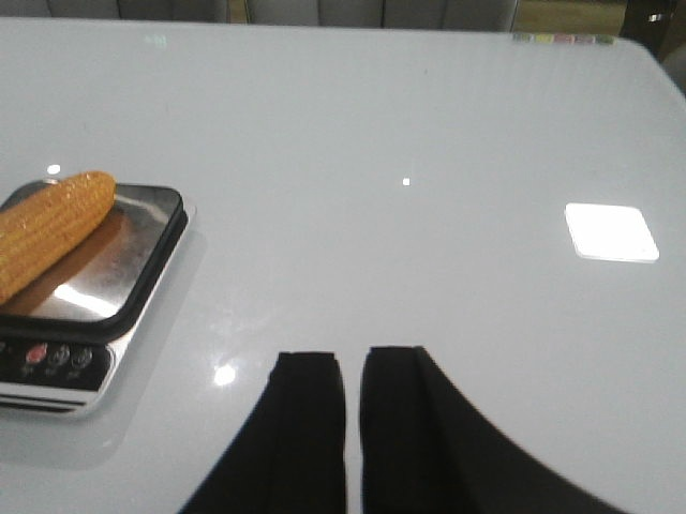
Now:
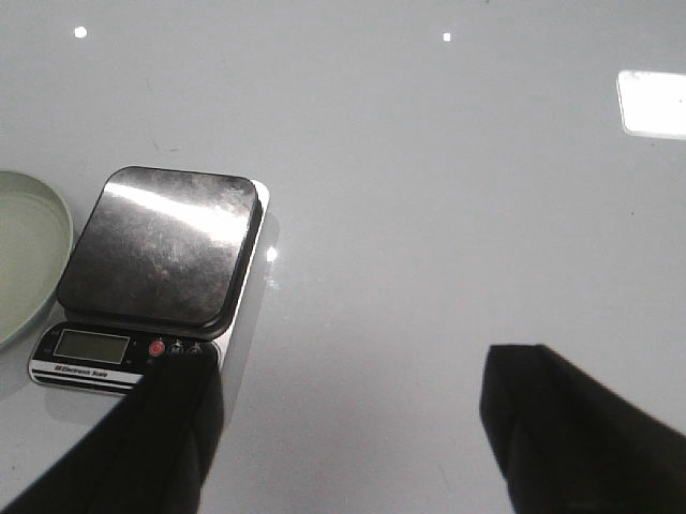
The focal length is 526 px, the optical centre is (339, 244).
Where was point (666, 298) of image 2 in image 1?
[628, 308]
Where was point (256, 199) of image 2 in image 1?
[180, 208]
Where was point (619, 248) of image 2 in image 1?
[571, 263]
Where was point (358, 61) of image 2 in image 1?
[303, 110]
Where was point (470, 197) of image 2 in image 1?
[413, 218]
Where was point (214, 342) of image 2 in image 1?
[109, 346]
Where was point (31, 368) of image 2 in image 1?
out of view
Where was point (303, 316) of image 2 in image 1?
[223, 329]
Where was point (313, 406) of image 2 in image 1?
[224, 426]
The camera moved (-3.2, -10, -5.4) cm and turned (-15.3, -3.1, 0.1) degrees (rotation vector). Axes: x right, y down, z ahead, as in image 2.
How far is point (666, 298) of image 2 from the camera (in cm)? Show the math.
Same point in image 1: (628, 308)
Lens distortion: small
With the camera's turn undone = (628, 308) rotated by (15.3, 3.1, -0.1) degrees = (667, 166)
Shift in y = 166 − 298 = -132 px
Pixels from centre = 166 − 244 = -78 px
Depth = (focal length × move down − pixels from centre × move ahead) / shift = (526 × (-10) − (-78) × (-5.4)) / (-132) = (-5260 − 421.2) / (-132) = -5681.2 / (-132) = 43.0 cm
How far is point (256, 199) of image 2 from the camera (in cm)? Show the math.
Same point in image 1: (180, 208)
Lens distortion: small
With the camera's turn undone = (180, 208) rotated by (15.3, 3.1, -0.1) degrees = (203, 63)
Shift in y = 63 − 199 = -136 px
Pixels from centre = 63 − 244 = -181 px
Depth = (focal length × move down − pixels from centre × move ahead) / shift = (526 × (-10) − (-181) × (-5.4)) / (-136) = (-5260 − 977.4) / (-136) = -6237.4 / (-136) = 45.9 cm
